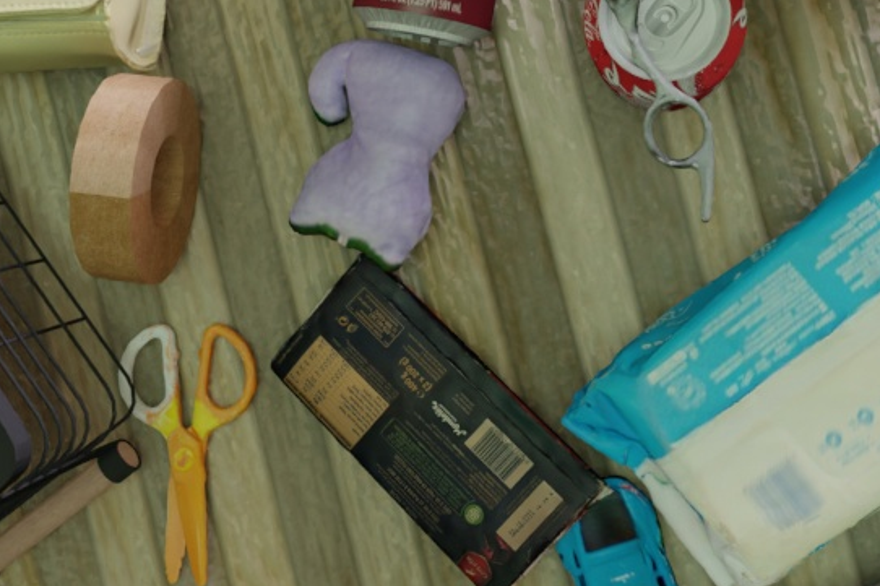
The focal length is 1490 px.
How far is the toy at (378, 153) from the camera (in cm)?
68.3
